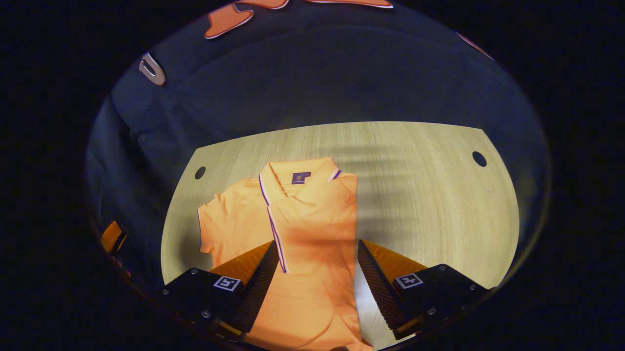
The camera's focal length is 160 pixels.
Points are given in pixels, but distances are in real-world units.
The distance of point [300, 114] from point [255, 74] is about seventeen centimetres.
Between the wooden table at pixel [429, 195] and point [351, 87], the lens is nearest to the wooden table at pixel [429, 195].
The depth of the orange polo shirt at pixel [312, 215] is twenty-seven centimetres.
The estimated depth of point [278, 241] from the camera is twenty-five centimetres.
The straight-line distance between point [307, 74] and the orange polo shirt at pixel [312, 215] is thirty-two centimetres.
